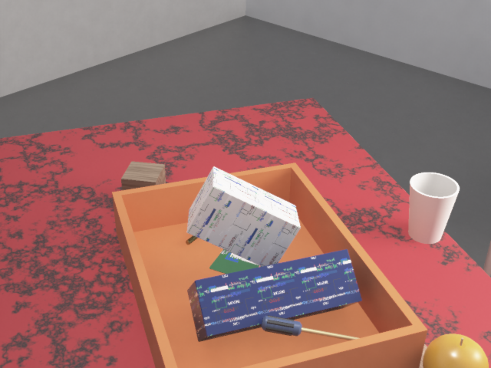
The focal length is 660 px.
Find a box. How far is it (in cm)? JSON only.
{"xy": [272, 294], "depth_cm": 80.6}
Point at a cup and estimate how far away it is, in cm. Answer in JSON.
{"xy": [430, 208], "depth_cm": 97.9}
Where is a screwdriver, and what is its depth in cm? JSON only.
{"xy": [294, 328], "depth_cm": 77.6}
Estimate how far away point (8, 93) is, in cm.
356.2
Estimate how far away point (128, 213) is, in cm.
100.9
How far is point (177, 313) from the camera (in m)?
0.88
